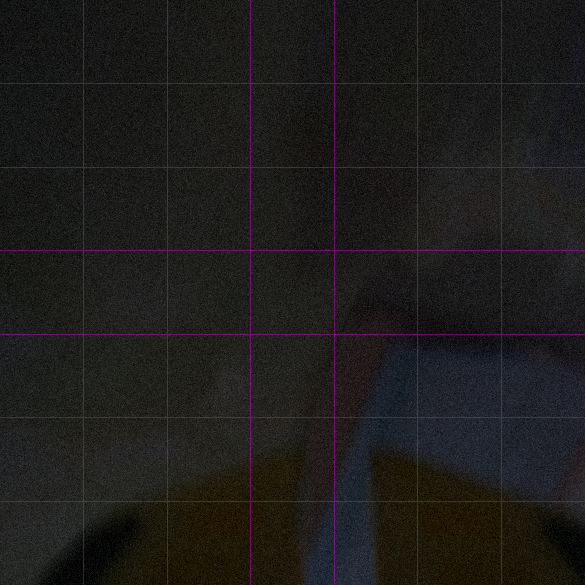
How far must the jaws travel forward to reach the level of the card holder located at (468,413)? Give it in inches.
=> 1.4 in
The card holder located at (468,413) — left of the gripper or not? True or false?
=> false
